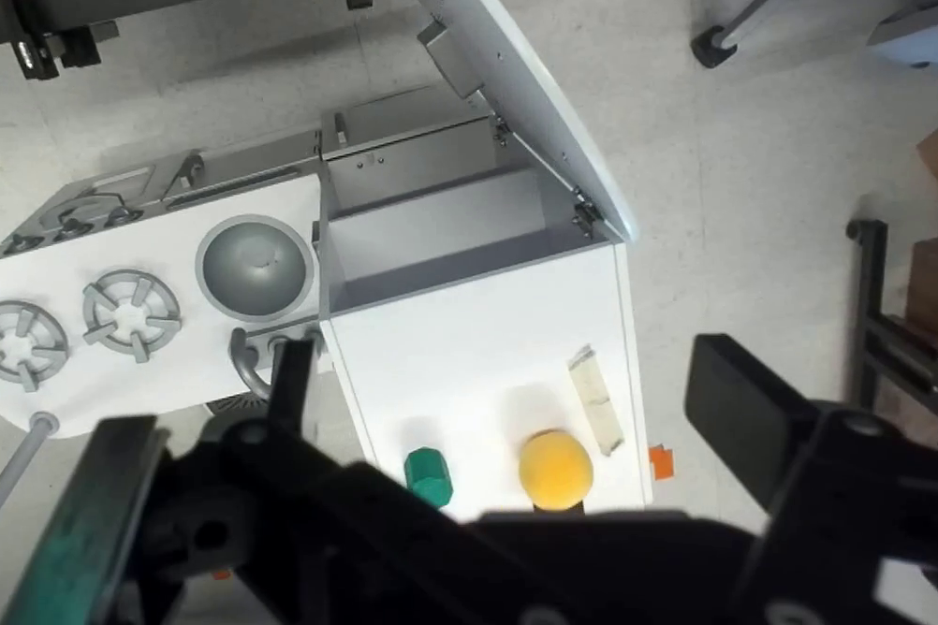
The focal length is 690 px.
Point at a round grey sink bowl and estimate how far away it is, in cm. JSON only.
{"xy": [252, 258], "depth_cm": 96.2}
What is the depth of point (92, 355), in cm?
98.5
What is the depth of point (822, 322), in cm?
160.7
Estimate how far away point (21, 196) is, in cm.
132.0
